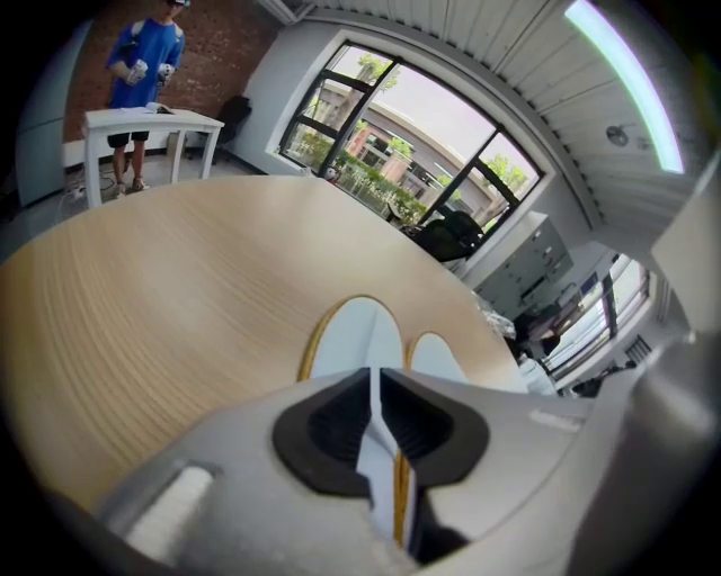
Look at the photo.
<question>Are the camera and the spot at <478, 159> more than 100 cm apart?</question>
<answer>yes</answer>
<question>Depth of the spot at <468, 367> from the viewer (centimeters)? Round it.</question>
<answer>About 26 cm from the camera.</answer>
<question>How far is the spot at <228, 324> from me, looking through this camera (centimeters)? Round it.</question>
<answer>11 cm or so.</answer>
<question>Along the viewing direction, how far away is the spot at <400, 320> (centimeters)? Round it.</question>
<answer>Its depth is about 25 cm.</answer>
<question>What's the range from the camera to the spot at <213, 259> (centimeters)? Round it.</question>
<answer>13 cm from the camera.</answer>
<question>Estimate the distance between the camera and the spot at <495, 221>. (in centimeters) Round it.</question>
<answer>200 cm or so.</answer>
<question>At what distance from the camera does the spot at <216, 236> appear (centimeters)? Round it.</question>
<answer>It's 15 cm away.</answer>
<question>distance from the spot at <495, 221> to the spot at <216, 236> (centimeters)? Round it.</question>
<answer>It comes to 284 cm.</answer>
